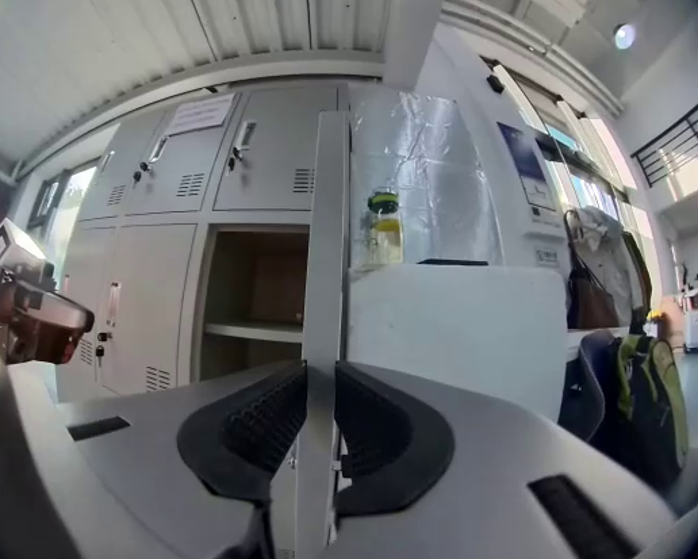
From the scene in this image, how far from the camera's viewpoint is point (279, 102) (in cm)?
42.5

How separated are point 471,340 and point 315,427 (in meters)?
0.31

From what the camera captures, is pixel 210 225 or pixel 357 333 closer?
pixel 357 333

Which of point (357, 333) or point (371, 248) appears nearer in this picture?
point (357, 333)

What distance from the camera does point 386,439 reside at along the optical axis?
72 mm

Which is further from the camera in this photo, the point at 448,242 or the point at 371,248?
the point at 448,242

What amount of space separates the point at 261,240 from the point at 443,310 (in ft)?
1.34

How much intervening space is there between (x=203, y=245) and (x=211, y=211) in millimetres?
78

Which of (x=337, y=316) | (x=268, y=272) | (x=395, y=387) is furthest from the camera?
(x=268, y=272)

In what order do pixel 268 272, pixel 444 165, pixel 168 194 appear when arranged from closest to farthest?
1. pixel 168 194
2. pixel 444 165
3. pixel 268 272

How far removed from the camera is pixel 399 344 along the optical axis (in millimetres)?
307

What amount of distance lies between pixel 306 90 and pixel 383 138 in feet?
0.89

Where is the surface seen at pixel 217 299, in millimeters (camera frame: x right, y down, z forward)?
(-293, 51, 404)

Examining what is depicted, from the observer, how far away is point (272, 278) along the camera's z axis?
682 millimetres

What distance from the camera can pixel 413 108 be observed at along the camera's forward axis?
1.842 feet

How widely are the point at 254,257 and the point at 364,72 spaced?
56.48 inches

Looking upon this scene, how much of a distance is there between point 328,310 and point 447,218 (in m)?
0.50

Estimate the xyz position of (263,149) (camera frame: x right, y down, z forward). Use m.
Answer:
(-0.198, -0.305, 0.397)

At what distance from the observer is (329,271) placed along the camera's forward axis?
108mm

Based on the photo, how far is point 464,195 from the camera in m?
0.52

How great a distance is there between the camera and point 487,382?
31.3 centimetres

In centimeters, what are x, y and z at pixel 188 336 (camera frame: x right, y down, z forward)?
(-30.6, 11.8, 32.3)

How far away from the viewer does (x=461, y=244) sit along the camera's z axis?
1.601ft
